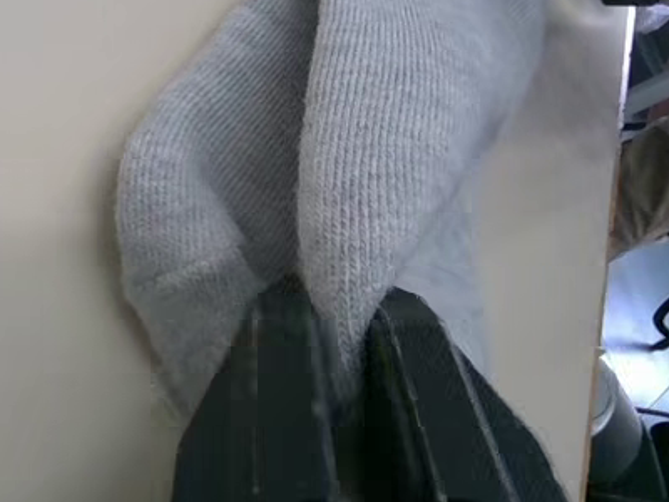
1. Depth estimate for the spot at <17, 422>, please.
approximately 0.087 m
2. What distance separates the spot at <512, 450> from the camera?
approximately 0.067 m
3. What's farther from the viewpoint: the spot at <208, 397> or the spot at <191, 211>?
the spot at <191, 211>
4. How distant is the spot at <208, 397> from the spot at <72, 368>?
approximately 0.035 m
